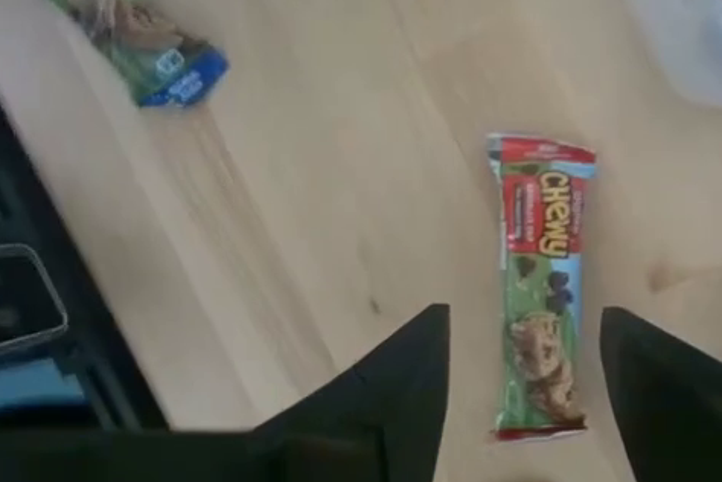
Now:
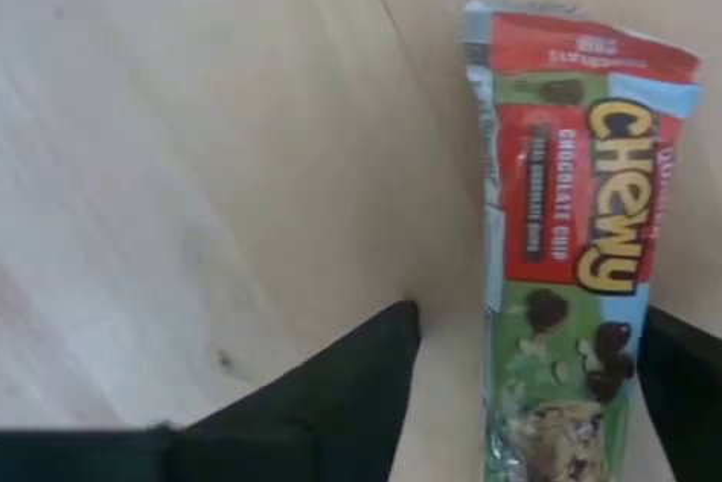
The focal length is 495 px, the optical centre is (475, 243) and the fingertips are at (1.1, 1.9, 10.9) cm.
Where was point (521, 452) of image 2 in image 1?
[518, 341]
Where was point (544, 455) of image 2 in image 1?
[529, 341]
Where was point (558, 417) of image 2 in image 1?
[536, 321]
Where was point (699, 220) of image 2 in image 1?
[613, 233]
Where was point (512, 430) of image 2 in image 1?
[513, 329]
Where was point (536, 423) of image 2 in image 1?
[525, 324]
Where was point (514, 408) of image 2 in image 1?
[514, 317]
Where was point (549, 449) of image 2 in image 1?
[532, 338]
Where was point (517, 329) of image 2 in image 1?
[513, 276]
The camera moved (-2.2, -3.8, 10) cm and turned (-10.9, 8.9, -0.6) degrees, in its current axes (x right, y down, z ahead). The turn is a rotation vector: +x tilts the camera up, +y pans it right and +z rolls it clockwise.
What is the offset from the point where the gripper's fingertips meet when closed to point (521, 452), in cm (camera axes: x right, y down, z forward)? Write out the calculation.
Match in image 1: (518, 341)
Lens distortion: small
With the camera's turn undone = (518, 341) rotated by (10.9, -8.9, 0.6) degrees = (440, 245)
Disparity in y = 245 - 452 = -207 px
Pixels from centre = 245 - 243 = 2 px
Depth = (focal length * move down - pixels from centre * move ahead) / disparity = (495 * (-3.8) - 2 * 10) / (-207) = (-1881 - 20) / (-207) = -1901 / (-207) = 9.2 cm
Right of the camera = (x - centre x) * depth / focal length = (521 - 475) * 9.2 / 495 = 0.9 cm
Down from the camera = (y - centre y) * depth / focal length = (452 - 243) * 9.2 / 495 = 3.9 cm
Offset = (right, down, depth) - fingertips = (0.9, 3.9, 9.2) - (1.1, 1.9, 10.9) = (-0.2, 2.0, -1.7) cm
Would the fingertips close on that exact spot? maybe
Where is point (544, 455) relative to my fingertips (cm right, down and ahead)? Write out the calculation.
Match in image 1: (529, 341)
Lens distortion: small
With the camera's turn undone = (529, 341) rotated by (10.9, -8.9, 0.6) degrees = (451, 245)
Disparity in y = 245 - 455 = -210 px
Pixels from centre = 245 - 243 = 2 px
Depth = (focal length * move down - pixels from centre * move ahead) / disparity = (495 * (-3.8) - 2 * 10) / (-210) = (-1881 - 20) / (-210) = -1901 / (-210) = 9.1 cm
Right of the camera = (x - centre x) * depth / focal length = (544 - 475) * 9.1 / 495 = 1.3 cm
Down from the camera = (y - centre y) * depth / focal length = (455 - 243) * 9.1 / 495 = 3.9 cm
Offset = (right, down, depth) - fingertips = (1.3, 3.9, 9.1) - (1.1, 1.9, 10.9) = (0.2, 2.0, -1.8) cm
Would the fingertips close on that exact spot? maybe
